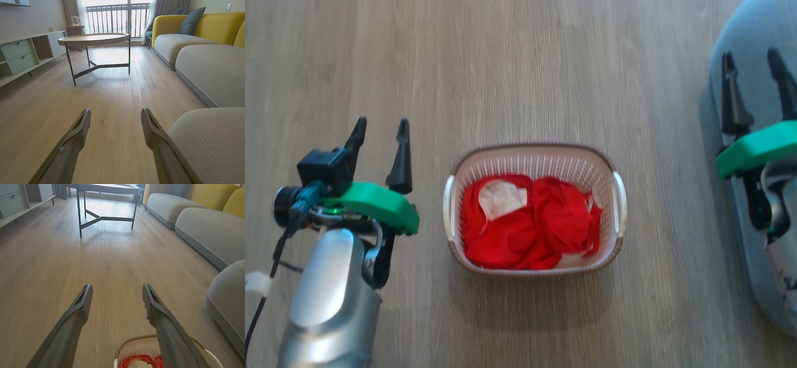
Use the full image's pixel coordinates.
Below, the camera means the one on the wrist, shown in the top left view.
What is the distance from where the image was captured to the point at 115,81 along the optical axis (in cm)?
141.0

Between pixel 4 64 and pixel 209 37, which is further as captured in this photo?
pixel 209 37

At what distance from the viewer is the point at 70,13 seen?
2.93 metres

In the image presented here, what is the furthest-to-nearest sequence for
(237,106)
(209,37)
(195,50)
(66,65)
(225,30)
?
1. (66,65)
2. (209,37)
3. (225,30)
4. (195,50)
5. (237,106)

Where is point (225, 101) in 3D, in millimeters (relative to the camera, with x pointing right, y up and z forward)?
(582, -51, 732)

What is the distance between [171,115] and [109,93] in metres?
0.58

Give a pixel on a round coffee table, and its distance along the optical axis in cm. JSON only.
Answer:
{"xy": [94, 40], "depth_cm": 115.2}

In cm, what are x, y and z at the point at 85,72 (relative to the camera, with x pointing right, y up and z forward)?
(-42.8, 22.5, 144.6)

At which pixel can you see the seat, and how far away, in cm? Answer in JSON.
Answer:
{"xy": [227, 140], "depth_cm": 28.7}

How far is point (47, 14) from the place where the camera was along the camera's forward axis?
7.491 feet

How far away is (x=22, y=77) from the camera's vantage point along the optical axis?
5.470 feet

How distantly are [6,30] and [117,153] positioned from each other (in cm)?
199.1

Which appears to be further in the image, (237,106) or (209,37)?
(209,37)

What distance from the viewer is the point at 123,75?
1.56m

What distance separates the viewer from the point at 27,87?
1.40m

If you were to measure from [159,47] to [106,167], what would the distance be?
1936 mm

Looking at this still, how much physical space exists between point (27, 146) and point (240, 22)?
6.961ft

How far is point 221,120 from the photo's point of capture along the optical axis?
13.38 inches

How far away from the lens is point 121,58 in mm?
2190
